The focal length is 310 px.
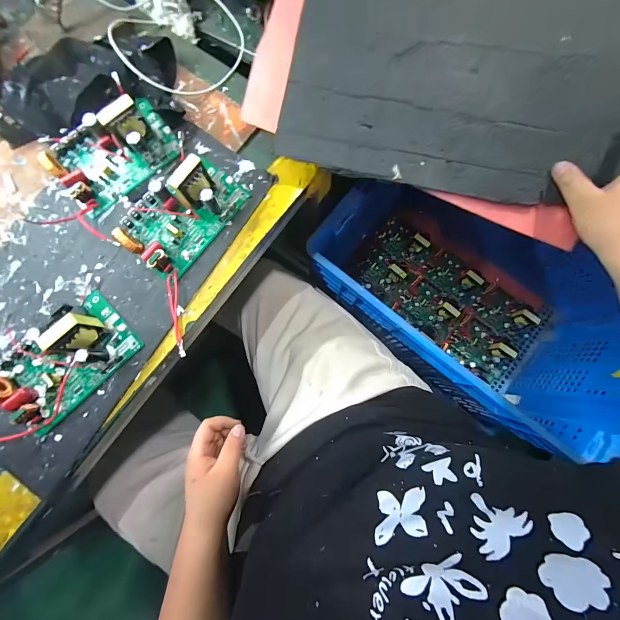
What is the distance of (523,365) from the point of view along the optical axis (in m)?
0.752

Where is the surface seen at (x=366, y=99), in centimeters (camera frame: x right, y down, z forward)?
(6.4, -23.8, 34.9)

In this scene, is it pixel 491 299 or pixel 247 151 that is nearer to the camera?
pixel 247 151

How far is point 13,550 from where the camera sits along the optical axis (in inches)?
14.20

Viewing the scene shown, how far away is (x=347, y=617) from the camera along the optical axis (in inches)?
7.27

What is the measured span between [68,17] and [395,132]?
499mm

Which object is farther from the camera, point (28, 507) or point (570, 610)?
point (28, 507)

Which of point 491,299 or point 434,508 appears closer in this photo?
point 434,508

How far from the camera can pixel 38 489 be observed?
0.341 m

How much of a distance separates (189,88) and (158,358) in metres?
0.367

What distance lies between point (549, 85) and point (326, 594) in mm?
517

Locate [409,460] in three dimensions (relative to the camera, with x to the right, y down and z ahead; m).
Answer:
(0.081, 0.123, 0.252)

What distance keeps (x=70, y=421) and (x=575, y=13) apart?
699 mm

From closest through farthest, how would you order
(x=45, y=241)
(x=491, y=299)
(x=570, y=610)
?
(x=570, y=610) < (x=45, y=241) < (x=491, y=299)

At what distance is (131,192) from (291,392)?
1.154 ft

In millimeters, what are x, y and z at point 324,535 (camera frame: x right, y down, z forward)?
(12, 180, 248)

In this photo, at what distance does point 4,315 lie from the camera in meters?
0.373

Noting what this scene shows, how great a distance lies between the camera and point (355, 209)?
1.836 feet

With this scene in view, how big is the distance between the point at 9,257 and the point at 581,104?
0.686m

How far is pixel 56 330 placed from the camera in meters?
0.317

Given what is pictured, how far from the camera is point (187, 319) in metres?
0.379

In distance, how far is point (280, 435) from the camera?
0.443 meters

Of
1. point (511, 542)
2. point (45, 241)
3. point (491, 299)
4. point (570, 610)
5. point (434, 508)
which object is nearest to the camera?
point (570, 610)
